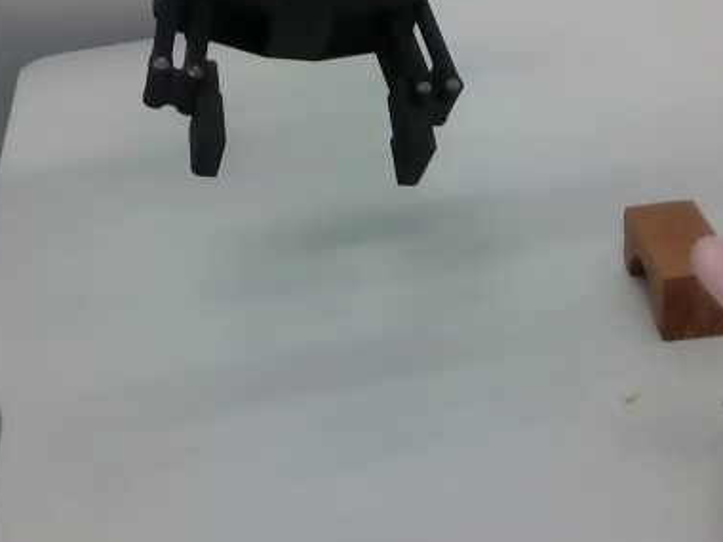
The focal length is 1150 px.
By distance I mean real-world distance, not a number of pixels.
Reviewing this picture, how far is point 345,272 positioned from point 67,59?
391 mm

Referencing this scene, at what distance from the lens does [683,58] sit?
2.301 ft

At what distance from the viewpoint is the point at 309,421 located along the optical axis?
17.08 inches

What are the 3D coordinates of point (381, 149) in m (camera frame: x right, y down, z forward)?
(0.011, -0.067, 0.635)

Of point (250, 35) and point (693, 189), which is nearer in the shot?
point (250, 35)

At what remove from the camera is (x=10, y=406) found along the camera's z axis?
1.517ft

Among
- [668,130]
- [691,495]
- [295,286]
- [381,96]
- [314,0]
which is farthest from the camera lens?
[381,96]

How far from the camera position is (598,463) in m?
0.40

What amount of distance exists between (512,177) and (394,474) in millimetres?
230

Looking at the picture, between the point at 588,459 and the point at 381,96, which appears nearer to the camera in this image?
the point at 588,459

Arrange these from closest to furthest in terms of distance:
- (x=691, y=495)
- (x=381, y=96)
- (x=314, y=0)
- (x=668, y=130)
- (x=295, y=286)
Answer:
(x=691, y=495) → (x=314, y=0) → (x=295, y=286) → (x=668, y=130) → (x=381, y=96)

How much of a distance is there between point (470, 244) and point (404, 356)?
9.2 cm

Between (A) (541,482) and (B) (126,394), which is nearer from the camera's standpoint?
(A) (541,482)

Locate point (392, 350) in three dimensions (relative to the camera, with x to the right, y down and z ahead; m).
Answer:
(0.013, 0.032, 0.468)

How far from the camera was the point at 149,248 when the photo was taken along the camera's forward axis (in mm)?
565

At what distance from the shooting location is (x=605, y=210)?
0.55m

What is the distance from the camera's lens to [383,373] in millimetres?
455

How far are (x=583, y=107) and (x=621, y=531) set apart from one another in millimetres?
339

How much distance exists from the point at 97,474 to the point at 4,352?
0.343 ft

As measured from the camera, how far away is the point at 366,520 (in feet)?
1.26

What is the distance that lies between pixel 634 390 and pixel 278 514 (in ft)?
0.46

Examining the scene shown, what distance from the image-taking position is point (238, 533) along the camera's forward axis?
38.6 centimetres

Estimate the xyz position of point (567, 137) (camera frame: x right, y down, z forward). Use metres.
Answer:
(0.111, -0.072, 0.622)
